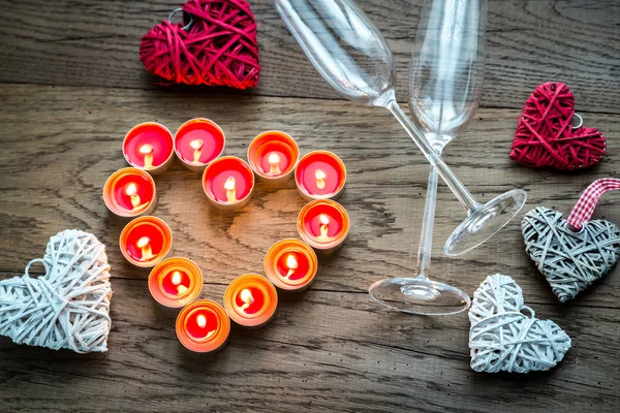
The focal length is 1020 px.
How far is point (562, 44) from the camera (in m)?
0.782
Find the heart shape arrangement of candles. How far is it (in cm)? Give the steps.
Position in the image: (225, 196)
Edge pixels: (105, 202), (343, 240)
Size in the image = √((343 - 105)² + (240 - 202)²) = 241 px
True size ≈ 17.7 cm
Depth = focal length × true size / size in the image = 1020 × 17.7 / 241 = 74.9 cm
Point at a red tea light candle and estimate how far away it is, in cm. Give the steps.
Position in the image: (290, 264)
Edge pixels: (269, 249), (313, 279)
Size in the image = √((313 - 269)² + (279 - 249)²) = 53 px
True size ≈ 3.9 cm
Depth = focal length × true size / size in the image = 1020 × 3.9 / 53 = 75.1 cm
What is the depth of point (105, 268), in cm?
74.2
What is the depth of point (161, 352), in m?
0.742
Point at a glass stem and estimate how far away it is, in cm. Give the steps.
Position in the image: (428, 225)
Edge pixels: (422, 277), (439, 150)
Size in the image = √((439 - 422)² + (277 - 150)²) = 128 px
True size ≈ 9.0 cm
Depth = focal length × true size / size in the image = 1020 × 9.0 / 128 = 71.7 cm
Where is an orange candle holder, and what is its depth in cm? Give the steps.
Position in the image: (176, 282)
Edge pixels: (149, 289), (202, 275)
Size in the image = √((202 - 149)² + (289 - 275)²) = 55 px
True size ≈ 4.0 cm
Depth = focal length × true size / size in the image = 1020 × 4.0 / 55 = 74.2 cm
